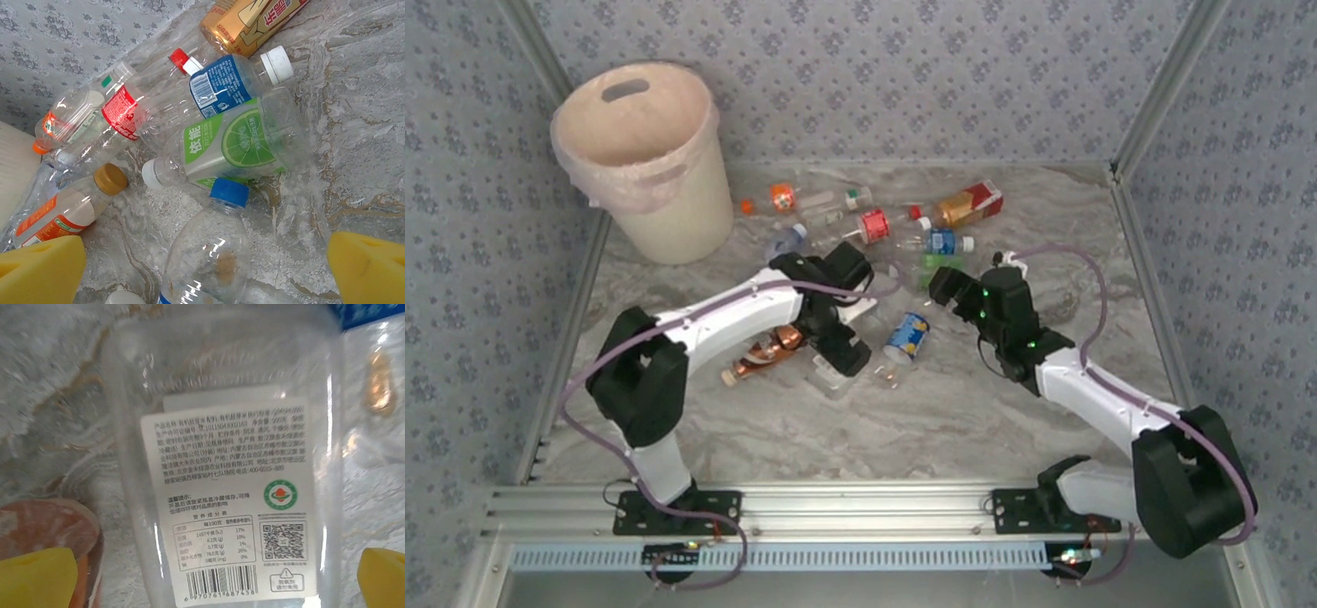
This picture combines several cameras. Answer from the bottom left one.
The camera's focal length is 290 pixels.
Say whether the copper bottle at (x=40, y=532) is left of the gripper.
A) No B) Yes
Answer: B
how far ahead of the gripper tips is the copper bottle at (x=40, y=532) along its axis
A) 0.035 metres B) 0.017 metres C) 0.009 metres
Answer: A
